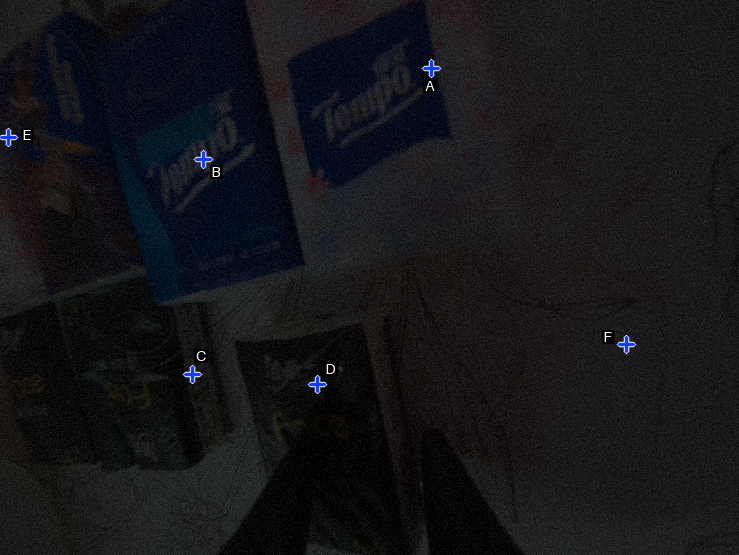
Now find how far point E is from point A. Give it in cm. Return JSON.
{"value_cm": 14.8}

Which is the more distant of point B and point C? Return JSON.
{"value": "point C"}

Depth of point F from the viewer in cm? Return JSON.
{"value_cm": 8.3}

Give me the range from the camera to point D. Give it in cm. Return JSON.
{"value_cm": 8.6}

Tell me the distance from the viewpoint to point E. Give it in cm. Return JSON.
{"value_cm": 10.9}

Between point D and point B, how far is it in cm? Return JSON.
{"value_cm": 6.3}

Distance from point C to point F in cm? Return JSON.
{"value_cm": 13.7}

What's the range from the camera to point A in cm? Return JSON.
{"value_cm": 6.4}

